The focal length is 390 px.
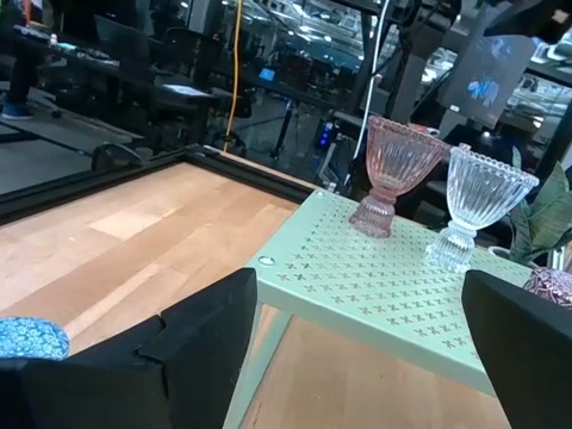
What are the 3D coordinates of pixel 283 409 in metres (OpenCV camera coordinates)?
(-0.002, 0.154, 0.303)

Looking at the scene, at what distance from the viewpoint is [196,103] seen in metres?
2.24

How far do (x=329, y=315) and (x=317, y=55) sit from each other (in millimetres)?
2973

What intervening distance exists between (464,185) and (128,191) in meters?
0.47

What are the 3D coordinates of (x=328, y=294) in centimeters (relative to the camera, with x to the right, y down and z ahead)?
(2.4, 4.4, 21.0)

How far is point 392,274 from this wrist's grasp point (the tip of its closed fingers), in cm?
16.2

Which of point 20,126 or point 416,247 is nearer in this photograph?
point 416,247

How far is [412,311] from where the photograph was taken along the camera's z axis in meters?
0.22

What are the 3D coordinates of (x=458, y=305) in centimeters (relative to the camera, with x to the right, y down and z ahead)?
(11.4, 6.0, 24.4)

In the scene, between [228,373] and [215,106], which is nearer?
[228,373]

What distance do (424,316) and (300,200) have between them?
22.05 inches

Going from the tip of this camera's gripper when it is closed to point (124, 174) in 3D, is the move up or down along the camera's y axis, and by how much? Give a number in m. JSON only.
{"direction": "up", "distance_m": 0.081}

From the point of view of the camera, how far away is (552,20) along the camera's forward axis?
38.8cm

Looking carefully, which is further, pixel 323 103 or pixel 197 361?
pixel 323 103

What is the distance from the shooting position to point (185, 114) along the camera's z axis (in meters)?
2.49

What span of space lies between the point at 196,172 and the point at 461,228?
56.0 centimetres

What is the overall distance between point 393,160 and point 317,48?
286.2 cm

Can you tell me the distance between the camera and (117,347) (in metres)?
0.07

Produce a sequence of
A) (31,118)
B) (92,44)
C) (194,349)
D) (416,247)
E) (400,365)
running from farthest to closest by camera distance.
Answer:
(31,118)
(92,44)
(400,365)
(416,247)
(194,349)

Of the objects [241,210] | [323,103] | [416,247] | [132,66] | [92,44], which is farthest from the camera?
[323,103]

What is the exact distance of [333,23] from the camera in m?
2.83

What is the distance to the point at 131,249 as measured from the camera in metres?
0.45

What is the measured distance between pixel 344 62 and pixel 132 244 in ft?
8.99

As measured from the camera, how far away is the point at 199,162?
0.79 m

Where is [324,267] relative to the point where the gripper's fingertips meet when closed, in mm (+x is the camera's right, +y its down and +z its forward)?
(4, 13, 132)

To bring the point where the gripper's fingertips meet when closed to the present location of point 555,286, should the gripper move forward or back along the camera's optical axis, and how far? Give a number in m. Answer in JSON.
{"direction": "forward", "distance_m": 0.110}

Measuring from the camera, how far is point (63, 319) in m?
0.33
